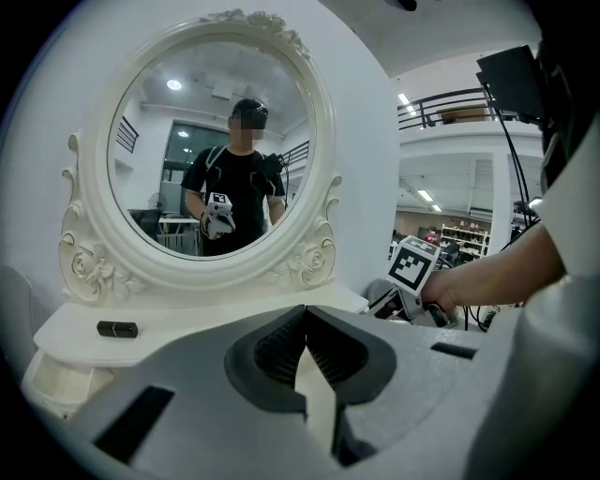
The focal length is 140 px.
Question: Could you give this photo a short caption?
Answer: Gripper facing an ornate vanity mirror

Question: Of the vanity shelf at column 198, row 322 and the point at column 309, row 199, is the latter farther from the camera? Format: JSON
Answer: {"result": true}

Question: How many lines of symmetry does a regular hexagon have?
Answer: A regular hexagon has six lines of symmetry.

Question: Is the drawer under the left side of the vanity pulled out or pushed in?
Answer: Pulled out

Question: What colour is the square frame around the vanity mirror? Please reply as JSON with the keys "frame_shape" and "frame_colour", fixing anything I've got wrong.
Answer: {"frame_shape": "round, not square", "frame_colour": "white"}

